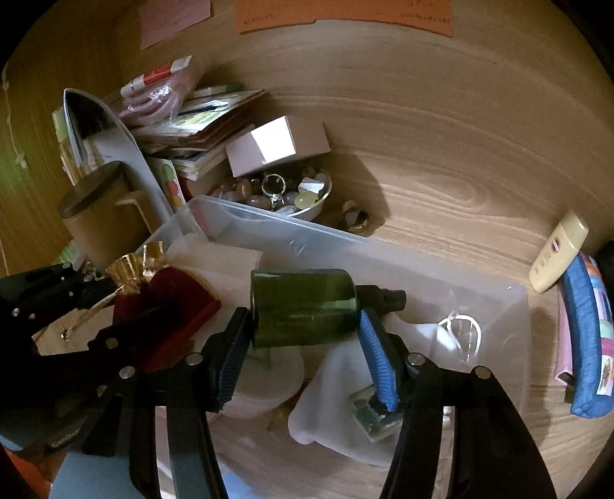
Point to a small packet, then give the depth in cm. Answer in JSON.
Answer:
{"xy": [372, 415], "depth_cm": 8.9}

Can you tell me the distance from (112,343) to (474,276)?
7.59 inches

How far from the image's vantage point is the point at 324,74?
0.173 m

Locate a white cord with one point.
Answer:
[478,334]

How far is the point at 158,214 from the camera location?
206 millimetres

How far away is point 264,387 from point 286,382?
0.014m

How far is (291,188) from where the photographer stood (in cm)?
20.6

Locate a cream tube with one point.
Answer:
(557,253)

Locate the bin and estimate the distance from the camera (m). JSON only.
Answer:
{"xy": [422, 261], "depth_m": 0.123}

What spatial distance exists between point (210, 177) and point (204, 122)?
0.189 feet

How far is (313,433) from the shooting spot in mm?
98

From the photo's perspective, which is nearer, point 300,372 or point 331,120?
point 300,372

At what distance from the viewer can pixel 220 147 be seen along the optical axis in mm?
193

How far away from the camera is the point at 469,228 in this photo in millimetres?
217

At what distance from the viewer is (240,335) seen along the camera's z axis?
0.094m

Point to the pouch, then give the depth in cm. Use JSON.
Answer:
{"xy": [169, 303], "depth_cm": 11.6}

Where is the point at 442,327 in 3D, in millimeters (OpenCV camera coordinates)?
(86, 44, 124)

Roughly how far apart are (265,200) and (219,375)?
154 millimetres

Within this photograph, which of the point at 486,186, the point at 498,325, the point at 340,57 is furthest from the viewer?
the point at 486,186

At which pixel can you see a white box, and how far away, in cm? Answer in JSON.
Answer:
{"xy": [276, 146], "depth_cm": 17.3}

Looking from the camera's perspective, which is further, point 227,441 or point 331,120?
point 331,120

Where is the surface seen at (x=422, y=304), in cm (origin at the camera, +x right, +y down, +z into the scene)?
(8.0, 3.3, 14.4)

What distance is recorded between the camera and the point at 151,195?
0.191m
